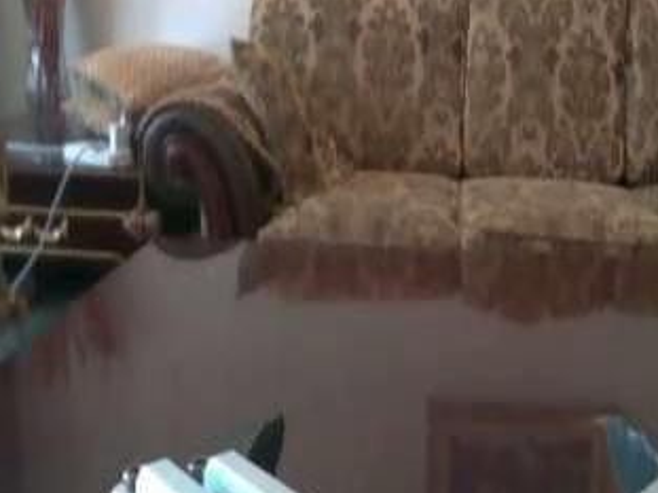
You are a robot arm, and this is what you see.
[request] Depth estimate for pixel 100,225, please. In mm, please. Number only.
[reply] 2080
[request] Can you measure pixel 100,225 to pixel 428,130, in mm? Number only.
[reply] 1048
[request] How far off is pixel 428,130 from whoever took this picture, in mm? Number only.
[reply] 2310
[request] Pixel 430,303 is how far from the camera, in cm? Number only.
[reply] 111.6
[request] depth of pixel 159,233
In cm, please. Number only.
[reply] 198.9
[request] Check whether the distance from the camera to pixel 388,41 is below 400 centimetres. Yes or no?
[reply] yes
